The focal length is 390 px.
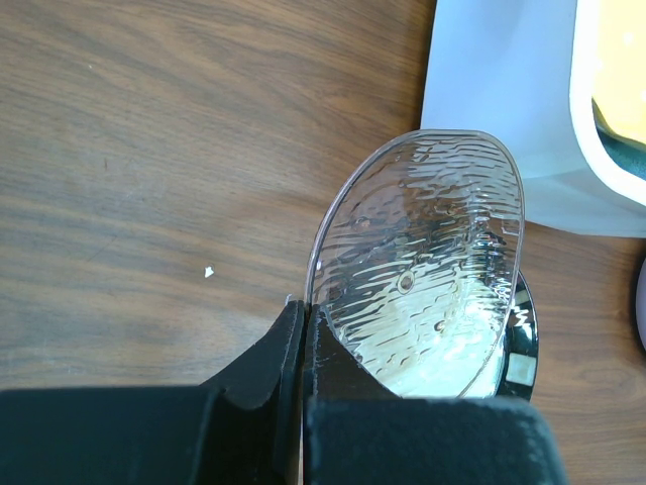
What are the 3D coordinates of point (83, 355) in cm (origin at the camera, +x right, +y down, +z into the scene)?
(-15.0, 6.6, 23.7)

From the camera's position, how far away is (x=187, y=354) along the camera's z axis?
26.1cm

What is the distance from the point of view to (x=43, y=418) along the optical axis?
0.032 meters

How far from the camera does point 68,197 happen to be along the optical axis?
234 mm

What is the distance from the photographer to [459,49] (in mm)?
277

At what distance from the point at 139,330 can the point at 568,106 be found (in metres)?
0.268

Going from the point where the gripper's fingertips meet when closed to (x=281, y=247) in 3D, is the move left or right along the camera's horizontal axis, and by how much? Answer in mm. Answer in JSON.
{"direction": "left", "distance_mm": 27}

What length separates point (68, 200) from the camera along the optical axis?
0.234 m

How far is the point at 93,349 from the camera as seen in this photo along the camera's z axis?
0.239 m

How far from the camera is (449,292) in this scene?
0.194m

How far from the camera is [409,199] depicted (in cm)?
16.7

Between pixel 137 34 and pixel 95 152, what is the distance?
0.081m

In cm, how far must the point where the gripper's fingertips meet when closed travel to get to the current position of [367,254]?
3.3

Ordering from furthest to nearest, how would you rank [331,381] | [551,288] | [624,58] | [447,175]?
[551,288] > [624,58] > [447,175] > [331,381]

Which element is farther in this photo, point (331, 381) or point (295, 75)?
point (295, 75)

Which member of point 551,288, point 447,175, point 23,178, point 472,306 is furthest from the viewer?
point 551,288

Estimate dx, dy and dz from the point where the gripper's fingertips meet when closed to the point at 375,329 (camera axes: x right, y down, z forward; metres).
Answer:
(0.028, 0.011, 0.018)

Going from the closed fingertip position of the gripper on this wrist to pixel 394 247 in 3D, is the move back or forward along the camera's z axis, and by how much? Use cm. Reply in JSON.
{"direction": "forward", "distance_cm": 2.0}

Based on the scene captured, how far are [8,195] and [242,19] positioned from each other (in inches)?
7.43

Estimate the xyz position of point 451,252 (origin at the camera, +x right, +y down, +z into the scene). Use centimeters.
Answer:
(6.0, 0.3, 19.2)

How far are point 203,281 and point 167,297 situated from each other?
25mm

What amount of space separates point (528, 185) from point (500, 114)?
0.151ft

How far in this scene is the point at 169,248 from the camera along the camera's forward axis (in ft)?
0.845

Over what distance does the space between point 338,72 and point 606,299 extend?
0.398 metres

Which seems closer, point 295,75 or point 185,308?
point 185,308

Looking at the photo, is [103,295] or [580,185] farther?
[103,295]

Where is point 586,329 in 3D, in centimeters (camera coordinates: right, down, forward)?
(28.8, 9.4, 43.6)
